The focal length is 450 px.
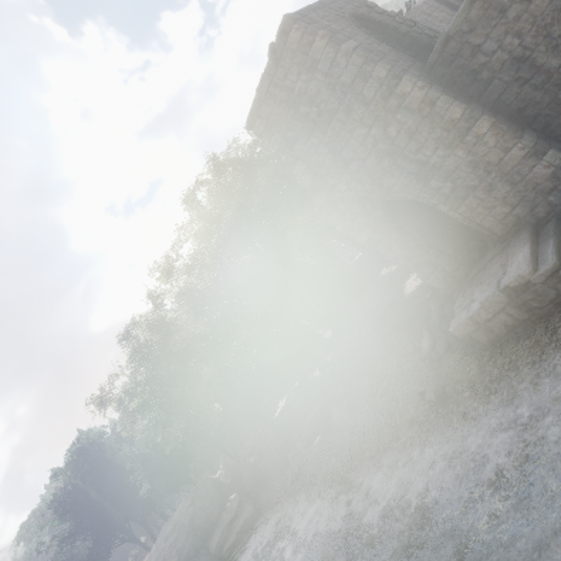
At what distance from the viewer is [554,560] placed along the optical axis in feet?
35.0

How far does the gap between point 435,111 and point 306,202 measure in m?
6.92

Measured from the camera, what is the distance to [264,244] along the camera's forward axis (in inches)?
906

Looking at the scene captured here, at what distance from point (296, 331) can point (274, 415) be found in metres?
9.00

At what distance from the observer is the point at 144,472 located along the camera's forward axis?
33696 mm

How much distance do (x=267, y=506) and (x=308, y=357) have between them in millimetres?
14326

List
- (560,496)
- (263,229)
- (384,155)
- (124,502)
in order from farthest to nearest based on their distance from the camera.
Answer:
(124,502) → (263,229) → (384,155) → (560,496)

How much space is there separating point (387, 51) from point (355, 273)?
2276cm

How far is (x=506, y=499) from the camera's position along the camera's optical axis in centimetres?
1256

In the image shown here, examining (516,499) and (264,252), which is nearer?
(516,499)

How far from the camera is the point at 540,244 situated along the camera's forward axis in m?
14.3

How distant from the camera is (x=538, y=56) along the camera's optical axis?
13.3 m

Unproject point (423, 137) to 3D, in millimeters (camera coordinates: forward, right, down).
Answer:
(14689, 4407, -4568)

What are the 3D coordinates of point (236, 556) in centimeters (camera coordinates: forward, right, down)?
(2695, -268, 1535)

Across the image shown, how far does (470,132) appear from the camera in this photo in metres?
14.1

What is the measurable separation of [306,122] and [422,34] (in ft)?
19.5

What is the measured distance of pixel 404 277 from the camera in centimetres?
2643

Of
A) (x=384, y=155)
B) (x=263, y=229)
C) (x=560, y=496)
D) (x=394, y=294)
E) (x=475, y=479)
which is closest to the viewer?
(x=560, y=496)

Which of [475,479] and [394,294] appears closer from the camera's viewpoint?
[475,479]

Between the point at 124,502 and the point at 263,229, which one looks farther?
the point at 124,502

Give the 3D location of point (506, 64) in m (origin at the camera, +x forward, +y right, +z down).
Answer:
(13.69, 6.43, -6.30)

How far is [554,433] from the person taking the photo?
12.2 m

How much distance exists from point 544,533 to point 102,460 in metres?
37.9
